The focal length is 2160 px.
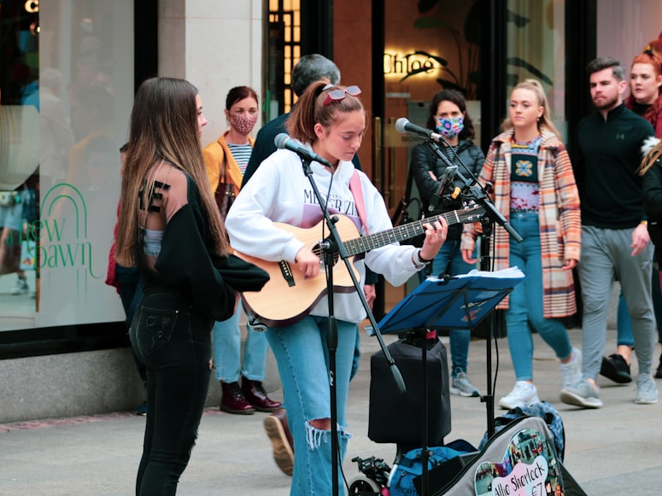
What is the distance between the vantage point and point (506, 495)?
8.17 meters

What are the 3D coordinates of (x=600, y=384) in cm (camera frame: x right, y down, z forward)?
(209, 106, 1670)

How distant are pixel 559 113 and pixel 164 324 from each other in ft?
50.5

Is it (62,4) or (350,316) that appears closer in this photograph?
(350,316)

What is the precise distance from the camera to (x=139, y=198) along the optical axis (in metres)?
7.56

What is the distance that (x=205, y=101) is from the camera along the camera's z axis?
1489cm

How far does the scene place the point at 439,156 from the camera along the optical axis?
904 cm

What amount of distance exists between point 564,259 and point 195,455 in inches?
125

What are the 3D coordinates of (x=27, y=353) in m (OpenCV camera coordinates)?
(-1.95, 0.68, 13.93)

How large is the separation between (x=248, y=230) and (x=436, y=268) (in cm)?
796

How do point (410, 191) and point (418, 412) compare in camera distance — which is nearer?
point (418, 412)

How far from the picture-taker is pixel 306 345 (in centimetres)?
805

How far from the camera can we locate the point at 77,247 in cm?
1479

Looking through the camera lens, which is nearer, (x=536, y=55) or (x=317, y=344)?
(x=317, y=344)

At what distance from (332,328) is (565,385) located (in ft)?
24.6

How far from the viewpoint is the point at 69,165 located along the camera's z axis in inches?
578

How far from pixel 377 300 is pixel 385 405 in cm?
1149

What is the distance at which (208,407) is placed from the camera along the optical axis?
1494 cm

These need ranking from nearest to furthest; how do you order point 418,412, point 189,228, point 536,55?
point 189,228
point 418,412
point 536,55

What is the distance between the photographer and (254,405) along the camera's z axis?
1467cm

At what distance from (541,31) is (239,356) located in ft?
28.6

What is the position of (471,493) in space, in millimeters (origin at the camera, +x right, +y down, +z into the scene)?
(520, 914, 8030)

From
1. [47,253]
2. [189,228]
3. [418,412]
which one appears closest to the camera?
[189,228]
